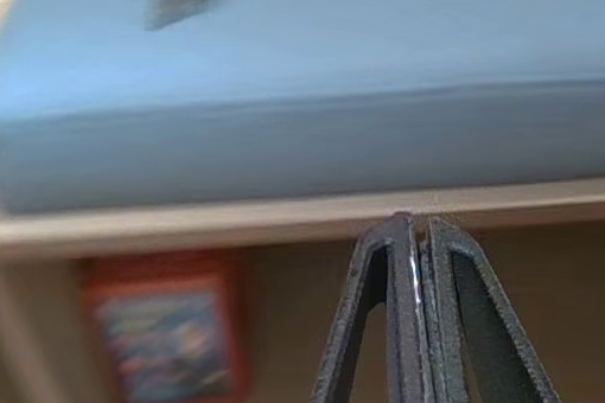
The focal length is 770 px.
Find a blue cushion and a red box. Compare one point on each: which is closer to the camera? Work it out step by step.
Blue cushion: at (444, 40), depth ≈ 52.1 cm
Red box: at (164, 295), depth ≈ 73.4 cm
Comparison: 52.1 < 73.4
Closer to the camera: blue cushion
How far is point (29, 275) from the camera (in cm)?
61.4
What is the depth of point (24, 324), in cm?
60.0
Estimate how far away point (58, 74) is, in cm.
51.2
